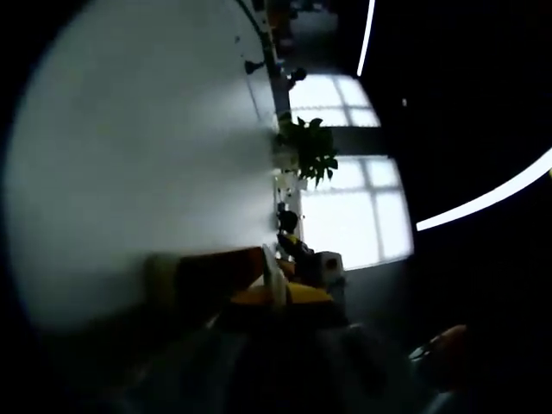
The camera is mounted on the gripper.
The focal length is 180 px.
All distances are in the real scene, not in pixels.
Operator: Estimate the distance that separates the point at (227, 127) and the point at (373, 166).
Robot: 290cm.
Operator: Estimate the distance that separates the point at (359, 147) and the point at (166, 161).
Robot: 313cm.
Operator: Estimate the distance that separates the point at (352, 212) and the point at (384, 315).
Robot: 176cm.
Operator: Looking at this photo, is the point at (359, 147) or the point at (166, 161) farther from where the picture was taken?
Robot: The point at (359, 147).
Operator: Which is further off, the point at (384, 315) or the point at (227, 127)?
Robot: The point at (384, 315).
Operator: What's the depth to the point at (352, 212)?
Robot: 255cm.
